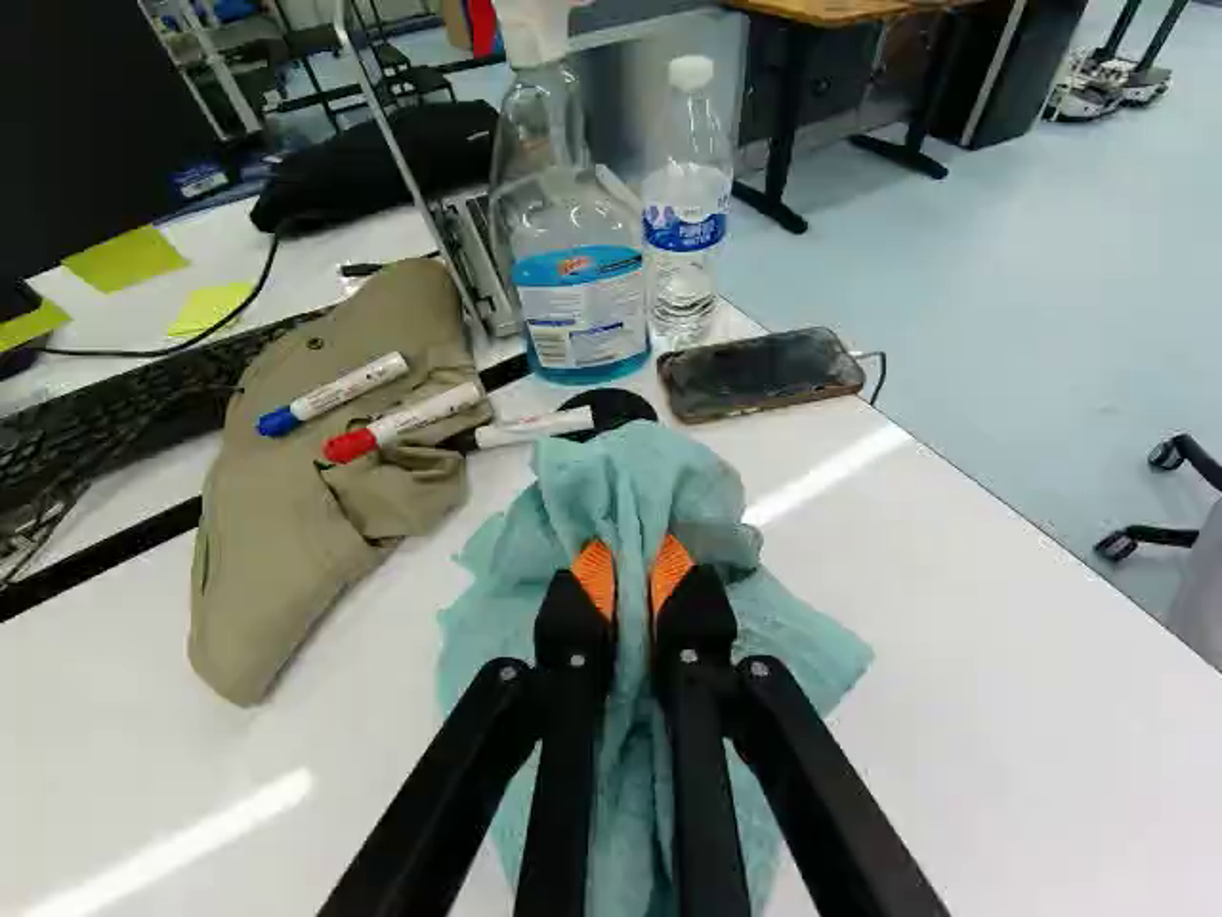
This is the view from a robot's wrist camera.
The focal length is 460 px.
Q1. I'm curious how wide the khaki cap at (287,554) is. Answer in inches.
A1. 11.3 inches

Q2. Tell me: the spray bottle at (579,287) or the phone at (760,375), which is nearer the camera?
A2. The spray bottle

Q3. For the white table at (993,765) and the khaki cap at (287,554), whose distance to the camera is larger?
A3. The khaki cap

